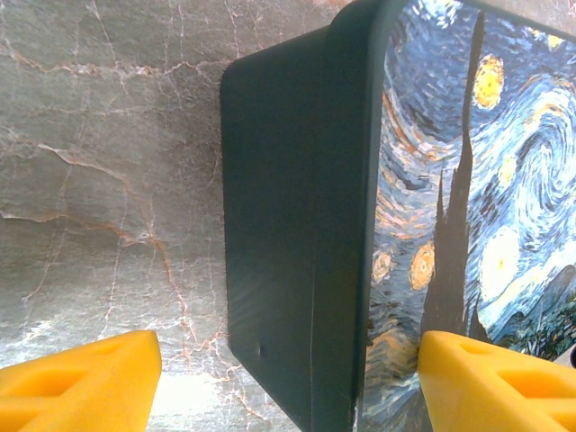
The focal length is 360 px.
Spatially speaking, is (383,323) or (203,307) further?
(203,307)

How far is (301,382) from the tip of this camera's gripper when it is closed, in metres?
0.014

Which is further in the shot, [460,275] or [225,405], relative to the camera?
[225,405]

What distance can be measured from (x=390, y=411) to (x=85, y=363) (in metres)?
0.073

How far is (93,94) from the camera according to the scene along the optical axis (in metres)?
0.104

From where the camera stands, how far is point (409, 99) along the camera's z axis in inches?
2.72

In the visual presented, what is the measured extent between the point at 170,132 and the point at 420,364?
10.4cm

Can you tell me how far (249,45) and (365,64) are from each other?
0.255 ft

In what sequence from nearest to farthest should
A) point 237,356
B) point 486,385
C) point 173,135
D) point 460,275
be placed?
point 486,385 → point 460,275 → point 173,135 → point 237,356

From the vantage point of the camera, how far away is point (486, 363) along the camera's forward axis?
0.236 ft

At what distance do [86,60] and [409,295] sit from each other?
10.9 cm

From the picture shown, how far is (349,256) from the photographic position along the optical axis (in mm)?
74

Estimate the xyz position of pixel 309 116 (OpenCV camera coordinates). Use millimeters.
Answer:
(6, -23, 80)

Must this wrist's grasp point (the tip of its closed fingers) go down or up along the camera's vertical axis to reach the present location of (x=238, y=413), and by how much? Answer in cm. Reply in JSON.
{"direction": "down", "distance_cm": 5.3}

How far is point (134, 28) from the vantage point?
0.350 ft

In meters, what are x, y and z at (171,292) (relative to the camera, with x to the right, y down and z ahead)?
(-0.041, 0.028, 0.130)

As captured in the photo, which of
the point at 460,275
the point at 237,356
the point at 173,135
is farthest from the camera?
the point at 237,356

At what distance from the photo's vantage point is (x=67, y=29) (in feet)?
0.321

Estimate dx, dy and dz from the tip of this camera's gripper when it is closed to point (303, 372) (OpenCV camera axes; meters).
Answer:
(0.004, 0.008, 0.003)

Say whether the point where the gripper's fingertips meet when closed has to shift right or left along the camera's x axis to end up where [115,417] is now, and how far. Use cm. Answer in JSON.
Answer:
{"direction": "left", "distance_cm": 3.6}

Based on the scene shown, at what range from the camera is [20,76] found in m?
0.094

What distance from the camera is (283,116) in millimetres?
90

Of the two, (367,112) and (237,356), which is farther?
(237,356)

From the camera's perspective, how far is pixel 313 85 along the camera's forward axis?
0.077m

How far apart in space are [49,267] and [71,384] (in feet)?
0.164

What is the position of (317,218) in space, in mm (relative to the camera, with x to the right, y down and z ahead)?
(8, 0, 82)

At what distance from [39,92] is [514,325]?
16.7cm
